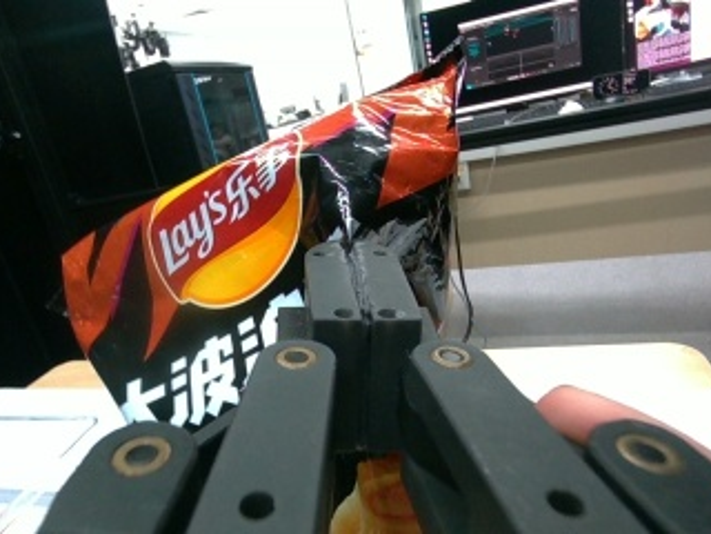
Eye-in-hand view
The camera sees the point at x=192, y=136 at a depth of 1.46 m.
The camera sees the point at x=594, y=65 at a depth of 1.65 m.
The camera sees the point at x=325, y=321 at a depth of 0.08 m.
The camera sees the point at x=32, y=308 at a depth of 1.37 m.
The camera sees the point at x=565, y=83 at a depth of 1.68 m.
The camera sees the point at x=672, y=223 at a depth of 1.42 m.
